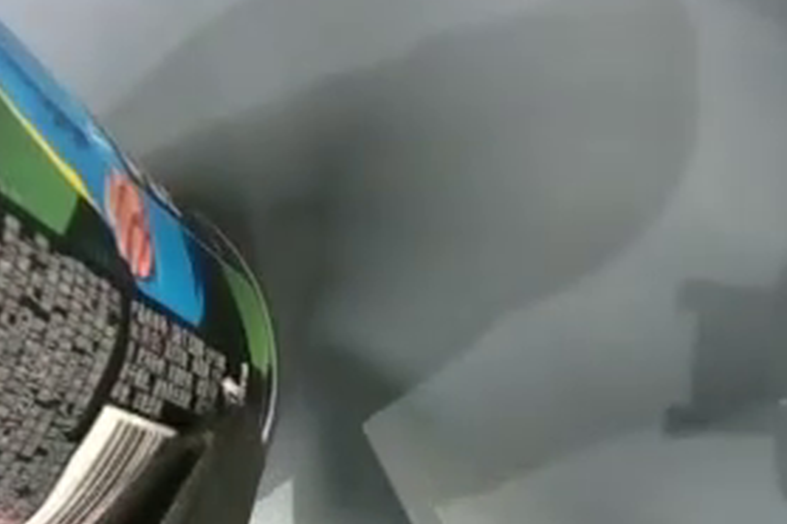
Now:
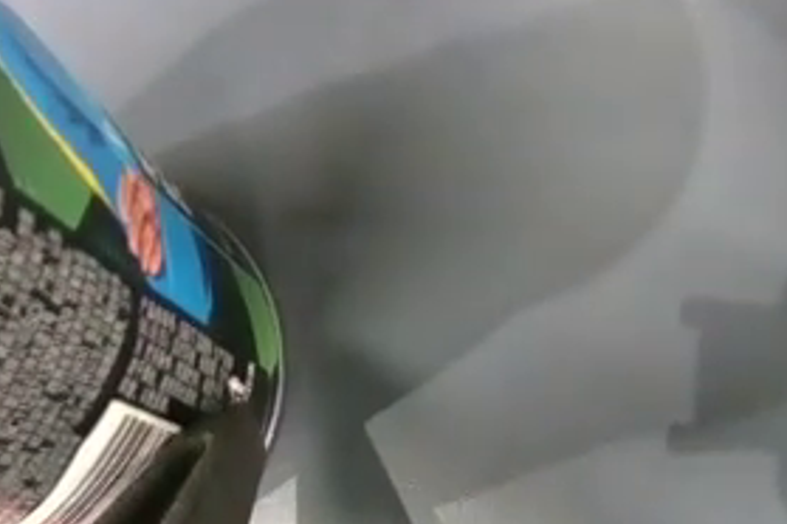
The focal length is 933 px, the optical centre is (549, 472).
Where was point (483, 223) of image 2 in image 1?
[477, 210]
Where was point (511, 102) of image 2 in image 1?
[504, 88]
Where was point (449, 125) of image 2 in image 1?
[442, 111]
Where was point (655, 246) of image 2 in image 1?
[651, 231]
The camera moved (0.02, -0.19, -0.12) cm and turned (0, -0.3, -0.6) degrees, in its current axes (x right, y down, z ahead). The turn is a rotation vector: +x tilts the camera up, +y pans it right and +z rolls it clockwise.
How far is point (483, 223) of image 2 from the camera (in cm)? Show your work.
Match in image 1: (477, 210)
Lens distortion: small
With the camera's turn undone = (477, 210) rotated by (0, 0.3, 0.6) degrees = (485, 209)
Parallax in y = 209 - 223 = -14 px
Pixels from centre = 209 - 472 = -263 px
Depth = (focal length * move down - pixels from centre * move ahead) / parallax = (933 * (-0.19) - (-263) * (-0.12)) / (-14) = (-177.27 - 31.56) / (-14) = -208.83 / (-14) = 14.9 cm
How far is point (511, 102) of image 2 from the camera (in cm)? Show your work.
Match in image 1: (504, 88)
Lens distortion: small
With the camera's turn undone = (504, 88) rotated by (0, 0.3, 0.6) degrees = (513, 88)
Parallax in y = 88 - 102 = -14 px
Pixels from centre = 88 - 472 = -384 px
Depth = (focal length * move down - pixels from centre * move ahead) / parallax = (933 * (-0.19) - (-384) * (-0.12)) / (-14) = (-177.27 - 46.08) / (-14) = -223.35 / (-14) = 16.0 cm
